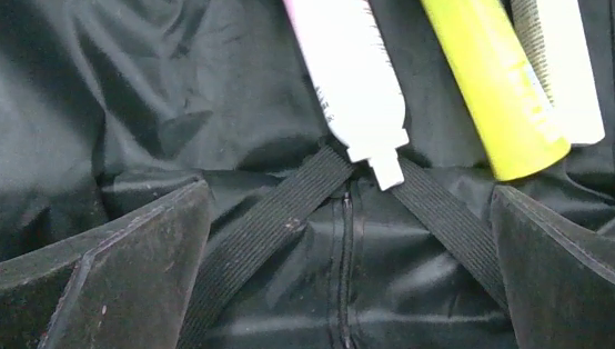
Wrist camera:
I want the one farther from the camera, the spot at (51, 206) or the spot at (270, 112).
The spot at (270, 112)

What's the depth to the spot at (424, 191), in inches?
Approximately 10.1 in

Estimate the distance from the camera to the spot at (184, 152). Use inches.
Approximately 10.3 in

